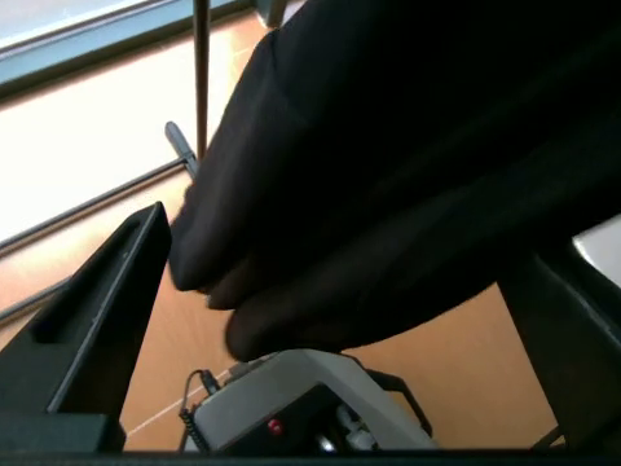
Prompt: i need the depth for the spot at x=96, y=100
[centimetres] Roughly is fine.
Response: Somewhere near 117cm.

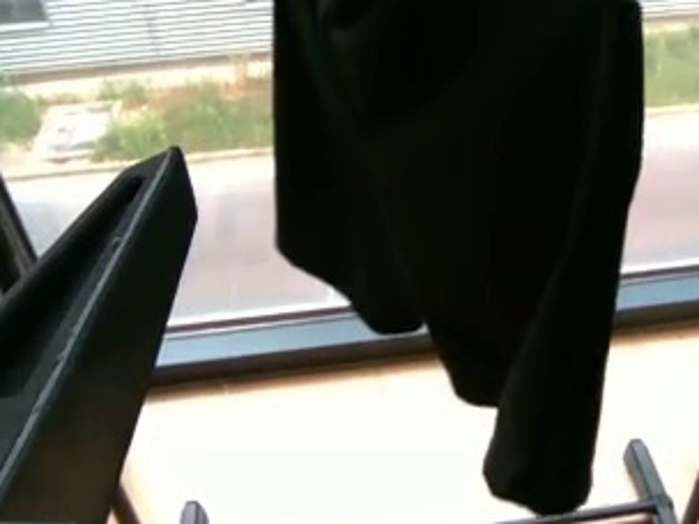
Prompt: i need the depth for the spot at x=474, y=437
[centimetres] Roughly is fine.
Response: Somewhere near 135cm.

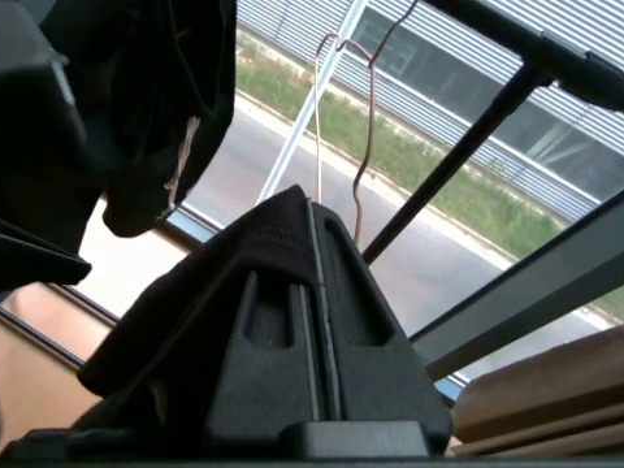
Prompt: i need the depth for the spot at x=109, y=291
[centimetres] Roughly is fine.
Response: Somewhere near 123cm.

